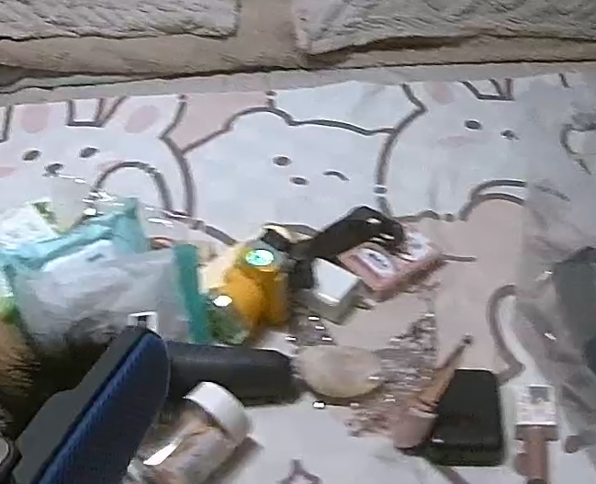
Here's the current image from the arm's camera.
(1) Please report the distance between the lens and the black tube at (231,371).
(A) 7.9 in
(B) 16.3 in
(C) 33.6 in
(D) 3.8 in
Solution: B
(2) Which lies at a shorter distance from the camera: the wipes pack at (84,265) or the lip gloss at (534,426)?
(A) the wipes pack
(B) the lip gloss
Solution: B
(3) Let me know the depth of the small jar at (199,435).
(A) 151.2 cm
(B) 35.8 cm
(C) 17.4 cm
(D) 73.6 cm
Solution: B
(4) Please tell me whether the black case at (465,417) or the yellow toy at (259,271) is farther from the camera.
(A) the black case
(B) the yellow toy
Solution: B
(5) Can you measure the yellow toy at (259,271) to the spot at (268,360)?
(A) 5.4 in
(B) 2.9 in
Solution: B
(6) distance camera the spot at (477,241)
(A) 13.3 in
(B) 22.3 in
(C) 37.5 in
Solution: B
